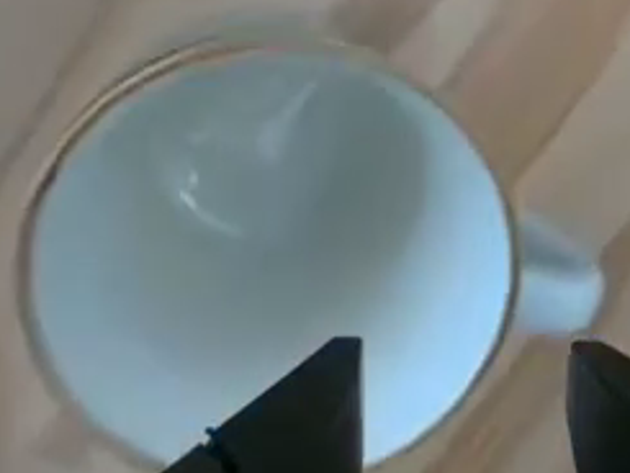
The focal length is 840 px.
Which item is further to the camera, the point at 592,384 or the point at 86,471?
the point at 86,471

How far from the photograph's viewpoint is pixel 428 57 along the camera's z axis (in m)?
0.259

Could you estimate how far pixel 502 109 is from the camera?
26.9cm

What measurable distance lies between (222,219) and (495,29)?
4.12 inches

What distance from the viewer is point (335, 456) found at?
0.267 ft

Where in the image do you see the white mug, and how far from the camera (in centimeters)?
(253, 248), 23.6 centimeters

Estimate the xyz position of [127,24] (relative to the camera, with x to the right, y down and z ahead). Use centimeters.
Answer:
(-5.3, -6.1, 24.4)

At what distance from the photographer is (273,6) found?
24.7cm

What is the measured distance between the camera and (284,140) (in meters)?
0.232

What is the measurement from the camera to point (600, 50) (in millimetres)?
266

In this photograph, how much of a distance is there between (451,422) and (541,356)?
1.66 inches

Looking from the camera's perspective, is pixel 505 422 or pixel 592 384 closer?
pixel 592 384

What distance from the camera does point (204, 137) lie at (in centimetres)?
23.0

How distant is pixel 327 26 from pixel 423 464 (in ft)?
0.551

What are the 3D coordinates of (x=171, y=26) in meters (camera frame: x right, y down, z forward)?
(-0.041, -0.061, 0.246)

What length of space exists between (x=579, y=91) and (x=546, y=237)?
0.053 meters

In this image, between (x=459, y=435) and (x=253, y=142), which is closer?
(x=253, y=142)

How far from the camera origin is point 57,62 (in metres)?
0.245
